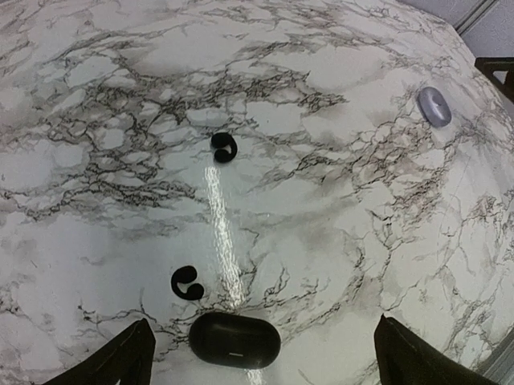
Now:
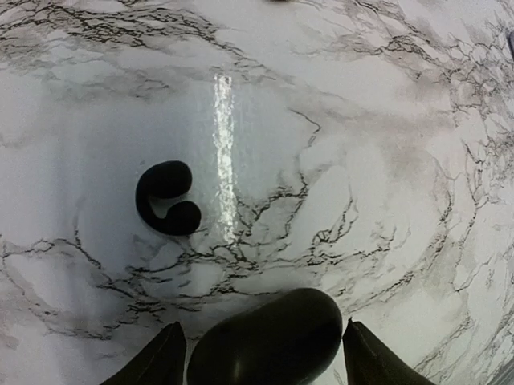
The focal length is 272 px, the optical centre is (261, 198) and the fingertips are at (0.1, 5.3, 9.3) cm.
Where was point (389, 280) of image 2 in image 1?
[321, 310]
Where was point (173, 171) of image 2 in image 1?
[187, 270]
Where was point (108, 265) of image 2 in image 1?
[160, 319]
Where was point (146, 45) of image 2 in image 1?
[160, 205]
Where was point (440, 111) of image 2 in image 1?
[343, 196]
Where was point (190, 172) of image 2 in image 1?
[195, 269]
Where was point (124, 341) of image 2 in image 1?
[171, 360]
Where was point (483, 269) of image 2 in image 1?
[412, 291]
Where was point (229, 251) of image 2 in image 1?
[220, 305]
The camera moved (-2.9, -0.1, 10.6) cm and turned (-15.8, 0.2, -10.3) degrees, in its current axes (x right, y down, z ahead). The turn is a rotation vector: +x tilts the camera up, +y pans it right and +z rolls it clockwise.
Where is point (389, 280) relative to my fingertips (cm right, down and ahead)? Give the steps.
Same point in image 1: (321, 310)
Lens distortion: too large to triangulate
Depth ≈ 12.6 cm
Right of the camera ≈ 6.6 cm
Down from the camera ≈ 4.3 cm
From the fingertips = (right, down, depth) - fingertips = (6.6, 4.3, 12.6) - (0.1, 5.3, 9.3) = (6.5, -1.0, 3.3) cm
Between the fingers? no
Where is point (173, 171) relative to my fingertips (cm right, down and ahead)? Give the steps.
Same point in image 1: (187, 270)
Lens distortion: too large to triangulate
Depth ≈ 8.9 cm
Right of the camera = (x - centre x) × depth / focal length = (173 - 261) × 8.9 / 272 = -2.9 cm
Down from the camera = (y - centre y) × depth / focal length = (171 - 198) × 8.9 / 272 = -0.9 cm
From the fingertips = (right, down, depth) - fingertips = (-2.9, -0.9, 8.9) - (0.1, 5.3, 9.3) = (-3.0, -6.2, -0.4) cm
Between the fingers? no
